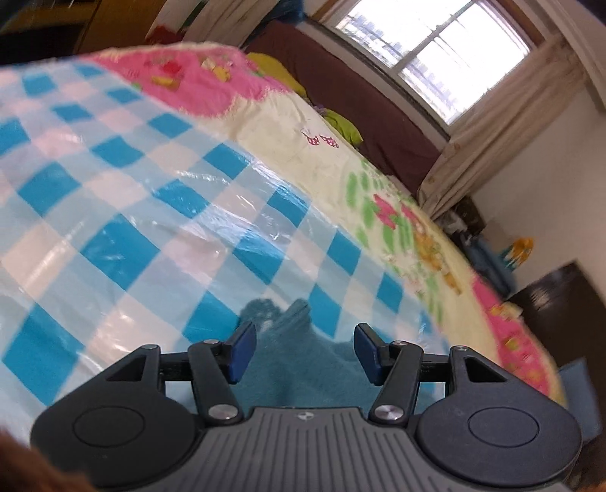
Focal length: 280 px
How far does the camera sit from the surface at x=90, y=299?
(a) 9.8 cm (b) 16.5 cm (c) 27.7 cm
b
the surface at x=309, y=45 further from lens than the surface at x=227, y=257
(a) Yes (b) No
a
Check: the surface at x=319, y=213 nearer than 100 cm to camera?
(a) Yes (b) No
a
